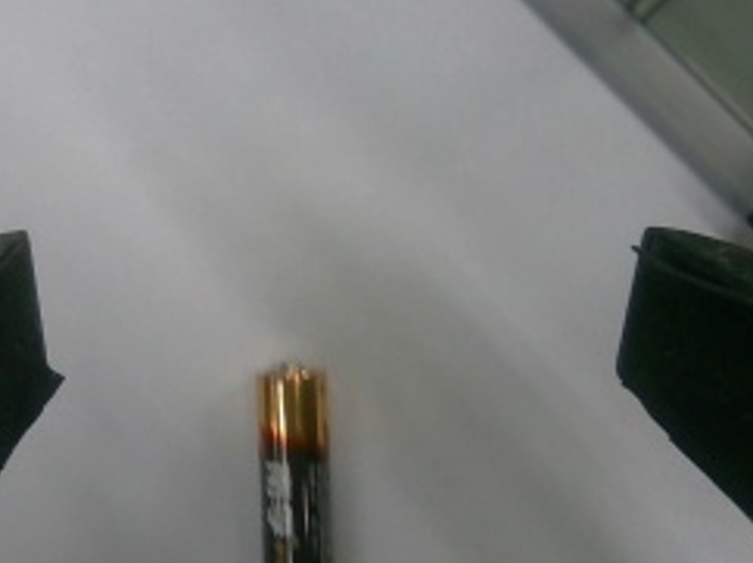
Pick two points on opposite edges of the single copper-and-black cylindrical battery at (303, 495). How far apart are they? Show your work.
True size ≈ 1.3 cm
Opposite edges: (263, 497), (328, 495)
Size in pixels = √((328 − 263)² + (497 − 495)²) = 65 px
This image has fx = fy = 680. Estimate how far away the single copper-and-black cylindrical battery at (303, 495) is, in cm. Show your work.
Depth = focal length × true size / size in pixels = 680 × 1.3 / 65 = 13.6 cm
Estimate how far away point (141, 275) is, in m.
0.147
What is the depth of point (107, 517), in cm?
14.5
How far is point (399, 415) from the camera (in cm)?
14.2
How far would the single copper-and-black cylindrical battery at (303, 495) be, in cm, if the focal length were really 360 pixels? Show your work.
Depth = focal length × true size / size in pixels = 360 × 1.3 / 65 = 7.2 cm
